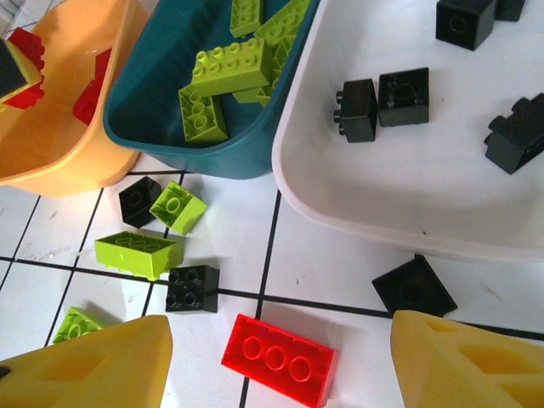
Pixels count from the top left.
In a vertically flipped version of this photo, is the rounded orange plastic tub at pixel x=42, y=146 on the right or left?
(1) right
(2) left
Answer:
2
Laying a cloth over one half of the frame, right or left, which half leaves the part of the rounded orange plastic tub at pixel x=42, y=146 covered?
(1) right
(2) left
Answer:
2
